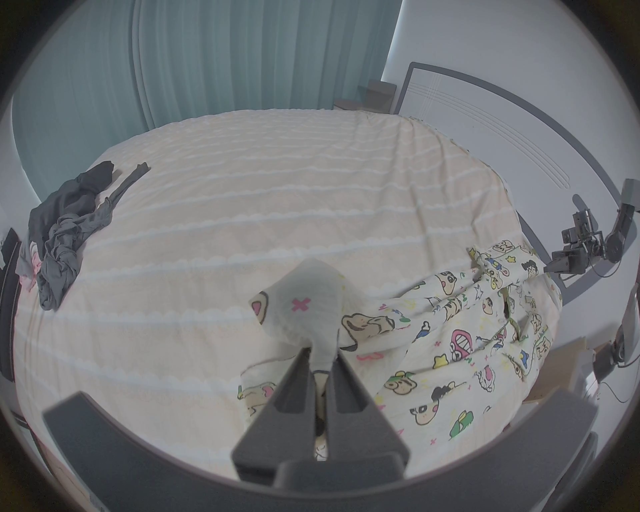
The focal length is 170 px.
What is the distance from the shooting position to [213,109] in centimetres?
83.5

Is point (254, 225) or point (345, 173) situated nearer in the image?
point (254, 225)

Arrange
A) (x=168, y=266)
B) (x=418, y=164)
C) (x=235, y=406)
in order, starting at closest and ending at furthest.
(x=235, y=406) → (x=168, y=266) → (x=418, y=164)

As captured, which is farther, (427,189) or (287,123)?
(287,123)

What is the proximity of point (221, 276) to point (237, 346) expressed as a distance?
0.09 meters

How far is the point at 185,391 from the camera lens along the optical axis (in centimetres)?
12.4

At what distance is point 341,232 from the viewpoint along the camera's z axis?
0.896ft

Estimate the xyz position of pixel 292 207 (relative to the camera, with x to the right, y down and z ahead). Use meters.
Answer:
(-0.046, -0.085, 0.294)

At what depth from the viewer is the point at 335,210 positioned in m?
0.30

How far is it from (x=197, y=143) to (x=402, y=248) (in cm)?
67.9

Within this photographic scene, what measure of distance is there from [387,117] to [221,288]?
0.89m

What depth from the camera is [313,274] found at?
0.279 feet

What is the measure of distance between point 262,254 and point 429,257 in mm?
269

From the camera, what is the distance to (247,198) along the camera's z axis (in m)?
0.30

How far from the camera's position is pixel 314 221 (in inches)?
11.02

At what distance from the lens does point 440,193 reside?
397mm

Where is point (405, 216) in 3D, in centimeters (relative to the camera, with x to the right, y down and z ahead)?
(17.3, -8.0, 32.0)

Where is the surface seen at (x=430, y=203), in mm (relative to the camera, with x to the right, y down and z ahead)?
(267, -126, 363)

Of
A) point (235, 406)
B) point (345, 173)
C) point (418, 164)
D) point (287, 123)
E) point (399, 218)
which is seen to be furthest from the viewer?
point (287, 123)

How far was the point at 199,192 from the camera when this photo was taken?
0.30m

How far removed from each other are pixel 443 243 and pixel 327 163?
32.6 centimetres

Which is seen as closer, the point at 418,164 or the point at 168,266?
the point at 168,266

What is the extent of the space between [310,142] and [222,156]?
0.27 m
